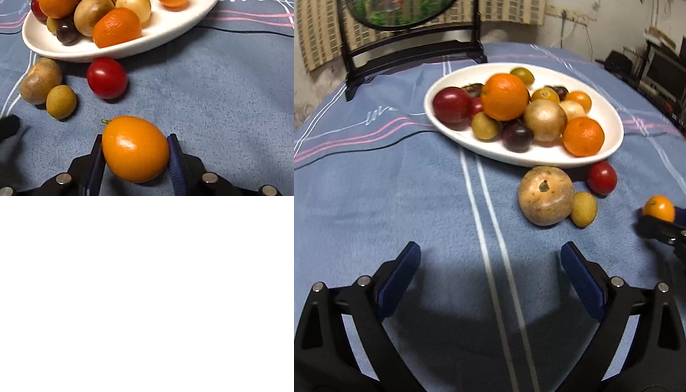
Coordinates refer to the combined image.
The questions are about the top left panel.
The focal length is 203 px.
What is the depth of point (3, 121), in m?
0.134
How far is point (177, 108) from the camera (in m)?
0.144
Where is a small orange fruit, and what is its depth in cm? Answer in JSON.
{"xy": [135, 149], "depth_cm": 9.5}
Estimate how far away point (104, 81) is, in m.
0.148
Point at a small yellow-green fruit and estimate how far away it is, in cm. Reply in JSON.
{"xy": [61, 102], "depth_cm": 14.9}
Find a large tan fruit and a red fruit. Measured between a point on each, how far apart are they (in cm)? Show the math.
Large tan fruit: at (40, 80), depth ≈ 16.0 cm
Red fruit: at (107, 78), depth ≈ 14.9 cm
Difference across the image ≈ 6.1 cm
Depth difference = 16.0 − 14.9 = 1.1 cm
Distance = √(difference across the image² + depth difference²) = √(6.1² + 1.1²) = 6.2 cm
